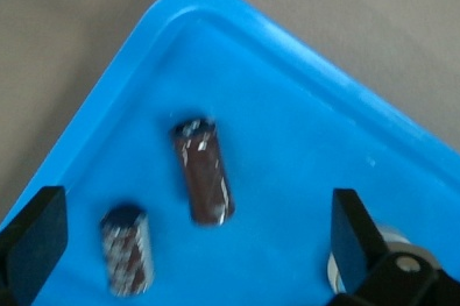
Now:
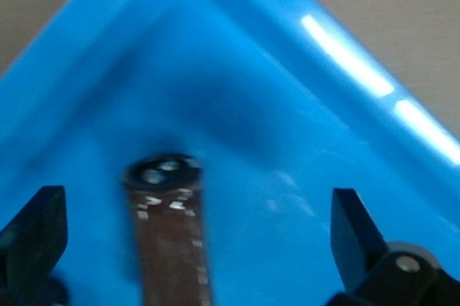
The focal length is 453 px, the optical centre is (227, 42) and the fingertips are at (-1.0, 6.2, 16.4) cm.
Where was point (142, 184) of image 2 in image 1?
[181, 136]
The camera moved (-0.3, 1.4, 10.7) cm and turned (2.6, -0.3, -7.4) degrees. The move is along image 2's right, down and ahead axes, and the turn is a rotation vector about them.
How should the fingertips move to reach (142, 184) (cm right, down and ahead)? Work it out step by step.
Same point in image 1: (181, 136)
Lens distortion: small
Without the rotation = (181, 136) rotated by (-2.6, 0.3, 7.4) degrees = (170, 151)
Parallax in y = 151 - 184 = -33 px
Pixels from centre = 151 - 42 = 109 px
Depth = (focal length * move down - pixels from centre * move ahead) / parallax = (453 * 1.4 - 109 * 10.7) / (-33) = (634.2 - 1166.3) / (-33) = -532.1 / (-33) = 16.1 cm
Right of the camera = (x - centre x) * depth / focal length = (142 - 227) * 16.1 / 453 = -3.0 cm
Down from the camera = (y - centre y) * depth / focal length = (184 - 42) * 16.1 / 453 = 5.0 cm
From the fingertips = (right, down, depth) - fingertips = (-3.0, 5.0, 16.1) - (-1.0, 6.2, 16.4) = (-2.0, -1.2, -0.3) cm
If I closed now, would that point be between the fingertips? maybe
